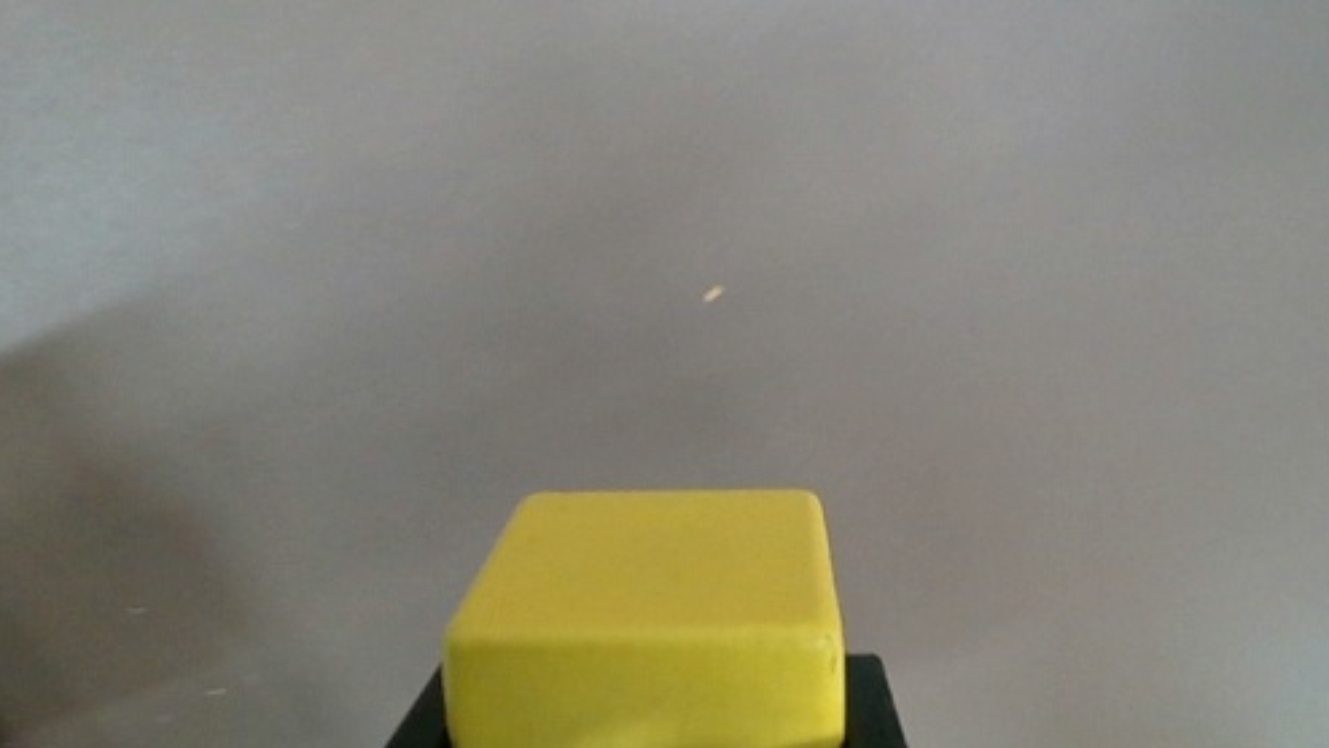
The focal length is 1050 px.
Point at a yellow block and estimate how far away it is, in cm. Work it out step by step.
Pixel: (647, 657)
Edge pixels: (453, 731), (843, 727)
Size in the image = √((843 − 453)² + (731 − 727)²) = 390 px
Physical size ≈ 4.8 cm
Distance = focal length × physical size ÷ size in the image = 1050 × 4.8 ÷ 390 = 12.9 cm
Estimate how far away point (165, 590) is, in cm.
47.9
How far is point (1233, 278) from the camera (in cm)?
42.7
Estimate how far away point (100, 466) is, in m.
0.46
